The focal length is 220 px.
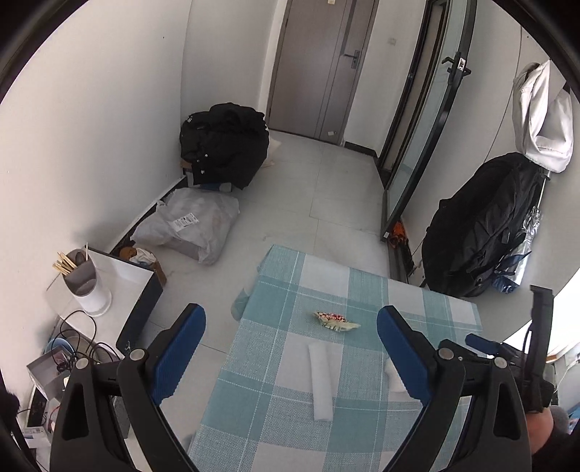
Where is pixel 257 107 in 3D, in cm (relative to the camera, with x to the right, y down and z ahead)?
(-33.3, -146.8, 199.5)

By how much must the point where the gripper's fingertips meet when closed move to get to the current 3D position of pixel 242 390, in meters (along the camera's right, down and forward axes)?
(-0.051, 0.120, 0.074)

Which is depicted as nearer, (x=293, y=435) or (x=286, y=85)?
(x=293, y=435)

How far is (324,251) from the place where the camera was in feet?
3.306

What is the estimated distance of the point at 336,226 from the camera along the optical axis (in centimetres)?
116.4

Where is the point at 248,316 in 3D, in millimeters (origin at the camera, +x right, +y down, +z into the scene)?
(-51, 87, 270)

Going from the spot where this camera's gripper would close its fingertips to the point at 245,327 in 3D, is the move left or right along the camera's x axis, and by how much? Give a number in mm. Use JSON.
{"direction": "left", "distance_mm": 53}

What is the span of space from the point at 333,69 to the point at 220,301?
2232mm

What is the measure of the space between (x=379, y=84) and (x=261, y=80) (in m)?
1.183

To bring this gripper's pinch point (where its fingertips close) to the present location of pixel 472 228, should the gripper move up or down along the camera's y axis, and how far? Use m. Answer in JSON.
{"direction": "up", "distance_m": 0.081}

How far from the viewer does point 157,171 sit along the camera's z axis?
2.812 ft

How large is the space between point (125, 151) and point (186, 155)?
26.8 cm

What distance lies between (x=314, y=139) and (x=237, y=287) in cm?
197.9

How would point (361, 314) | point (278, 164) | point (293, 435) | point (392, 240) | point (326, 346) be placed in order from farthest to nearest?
point (278, 164), point (392, 240), point (361, 314), point (326, 346), point (293, 435)

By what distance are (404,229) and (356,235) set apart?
29.0 centimetres

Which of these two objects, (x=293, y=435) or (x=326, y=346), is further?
(x=326, y=346)

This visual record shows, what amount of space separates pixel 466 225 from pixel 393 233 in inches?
25.72

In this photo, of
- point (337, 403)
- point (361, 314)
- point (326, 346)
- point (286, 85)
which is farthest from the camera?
point (286, 85)

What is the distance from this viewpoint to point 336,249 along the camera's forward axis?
40.56 inches

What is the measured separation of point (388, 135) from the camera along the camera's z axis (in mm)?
1757

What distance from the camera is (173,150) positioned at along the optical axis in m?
0.925

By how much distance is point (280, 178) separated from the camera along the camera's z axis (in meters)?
1.408

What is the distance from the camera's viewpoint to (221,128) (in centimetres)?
86.0

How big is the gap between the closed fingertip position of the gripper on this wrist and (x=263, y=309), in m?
0.161

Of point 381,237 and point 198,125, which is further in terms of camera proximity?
point 381,237

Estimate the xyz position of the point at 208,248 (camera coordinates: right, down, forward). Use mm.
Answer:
(-290, 2, 768)

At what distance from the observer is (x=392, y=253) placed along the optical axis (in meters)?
1.047
